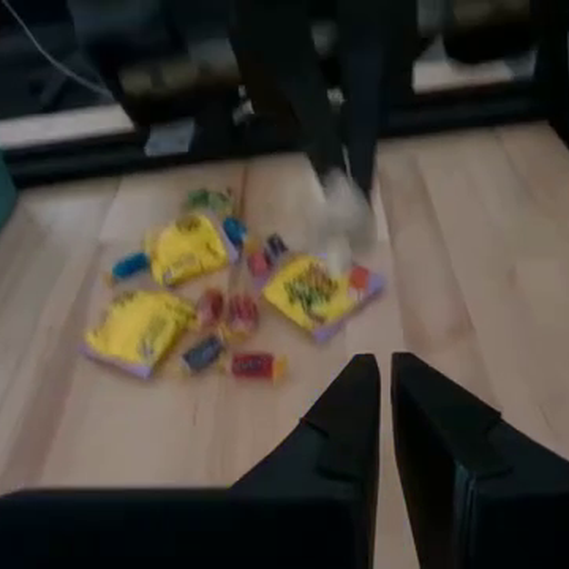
Query: Need depth of the yellow packet at (149, 315) from the camera.
Result: 39.7 cm
Query: For my lab report, what is the width of the yellow packet at (149, 315)?
Result: 7.0 cm
